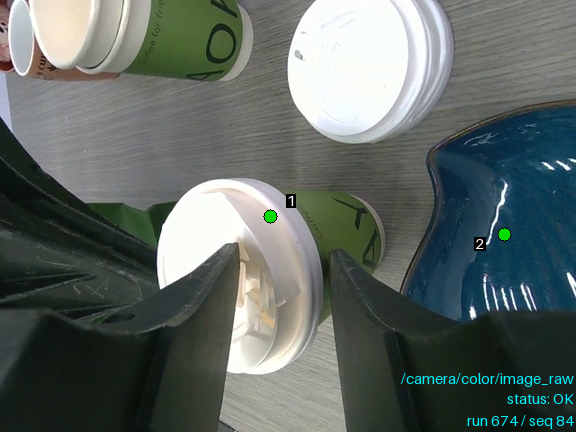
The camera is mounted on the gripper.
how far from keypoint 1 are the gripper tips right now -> Around 2.0 centimeters, I'd say.
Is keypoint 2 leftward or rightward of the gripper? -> Right, that's it.
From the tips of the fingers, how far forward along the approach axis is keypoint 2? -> That'd be 2.3 centimeters.
